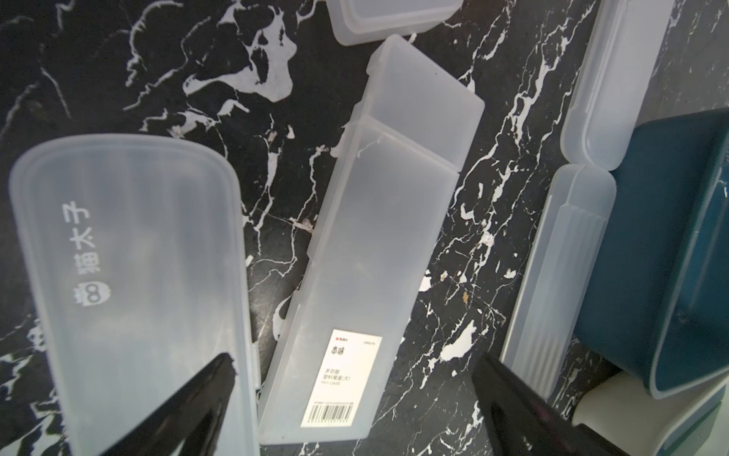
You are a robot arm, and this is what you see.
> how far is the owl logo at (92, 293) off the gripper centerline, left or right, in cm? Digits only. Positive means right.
-10.6
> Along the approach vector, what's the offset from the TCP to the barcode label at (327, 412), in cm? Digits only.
2.1
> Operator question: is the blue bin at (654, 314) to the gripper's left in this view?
no
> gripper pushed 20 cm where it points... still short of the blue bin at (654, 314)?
no
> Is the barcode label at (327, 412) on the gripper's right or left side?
left
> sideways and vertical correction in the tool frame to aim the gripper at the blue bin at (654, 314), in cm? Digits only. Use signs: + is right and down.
[24.1, 6.7]
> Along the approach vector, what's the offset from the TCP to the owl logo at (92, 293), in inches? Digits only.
0.7
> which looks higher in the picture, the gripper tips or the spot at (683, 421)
the gripper tips
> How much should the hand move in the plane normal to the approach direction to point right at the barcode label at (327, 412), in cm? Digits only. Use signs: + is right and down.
[-1.6, 6.6]
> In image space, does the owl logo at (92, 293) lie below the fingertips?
no
